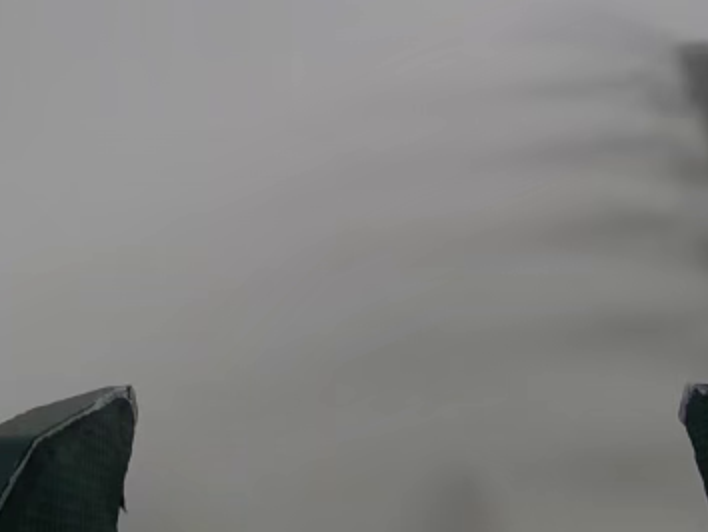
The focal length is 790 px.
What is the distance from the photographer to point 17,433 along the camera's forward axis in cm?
7.4

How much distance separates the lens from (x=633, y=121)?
9.80 inches

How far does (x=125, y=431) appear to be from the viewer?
97 mm

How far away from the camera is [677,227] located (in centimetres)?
21.1

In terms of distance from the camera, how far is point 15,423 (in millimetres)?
80

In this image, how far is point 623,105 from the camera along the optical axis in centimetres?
25.6

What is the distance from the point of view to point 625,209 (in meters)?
0.216
